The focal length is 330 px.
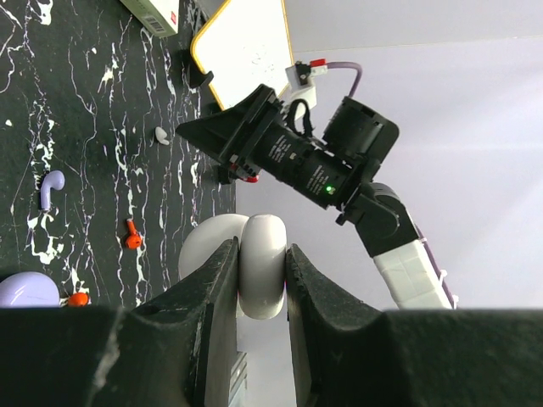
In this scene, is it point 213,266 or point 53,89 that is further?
point 53,89

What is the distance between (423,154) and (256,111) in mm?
523

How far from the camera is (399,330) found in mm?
33

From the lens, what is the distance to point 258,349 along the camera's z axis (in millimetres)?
826

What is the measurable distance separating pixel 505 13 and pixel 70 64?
80.6 cm

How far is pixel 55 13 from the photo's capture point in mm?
273

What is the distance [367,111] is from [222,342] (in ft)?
1.017

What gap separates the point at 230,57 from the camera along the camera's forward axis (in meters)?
0.553

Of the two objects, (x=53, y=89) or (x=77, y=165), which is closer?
(x=53, y=89)

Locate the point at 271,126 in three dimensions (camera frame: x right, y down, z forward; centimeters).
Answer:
(0.7, -9.0, 38.1)

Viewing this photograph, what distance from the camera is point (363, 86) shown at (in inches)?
30.50

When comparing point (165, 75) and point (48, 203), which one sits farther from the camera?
point (165, 75)

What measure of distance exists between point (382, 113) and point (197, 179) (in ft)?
1.525

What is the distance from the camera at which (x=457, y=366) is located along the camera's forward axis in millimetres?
30

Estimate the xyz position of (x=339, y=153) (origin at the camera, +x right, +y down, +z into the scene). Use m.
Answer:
(0.082, -0.058, 0.366)

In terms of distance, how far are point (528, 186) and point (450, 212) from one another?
0.162 metres

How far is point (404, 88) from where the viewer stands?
755mm

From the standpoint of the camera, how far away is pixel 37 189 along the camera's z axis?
25.5 cm

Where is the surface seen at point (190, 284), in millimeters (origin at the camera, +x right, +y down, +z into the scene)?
(-21, 22, 95)

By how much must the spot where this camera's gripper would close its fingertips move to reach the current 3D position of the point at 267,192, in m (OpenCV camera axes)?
(0.008, -0.052, 0.658)

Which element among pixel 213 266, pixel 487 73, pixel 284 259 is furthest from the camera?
pixel 487 73

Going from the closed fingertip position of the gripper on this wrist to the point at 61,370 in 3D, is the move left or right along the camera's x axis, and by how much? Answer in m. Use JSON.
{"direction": "left", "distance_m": 0.017}

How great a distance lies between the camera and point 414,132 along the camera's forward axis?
74.6 centimetres

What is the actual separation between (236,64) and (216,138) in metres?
0.251

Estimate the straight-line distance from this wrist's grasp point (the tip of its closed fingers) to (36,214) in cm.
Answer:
20.4

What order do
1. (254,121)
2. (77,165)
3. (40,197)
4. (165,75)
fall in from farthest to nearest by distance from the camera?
(165,75) > (254,121) > (77,165) > (40,197)

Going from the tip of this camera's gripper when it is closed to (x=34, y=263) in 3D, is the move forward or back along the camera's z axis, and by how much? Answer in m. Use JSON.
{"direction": "forward", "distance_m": 0.102}
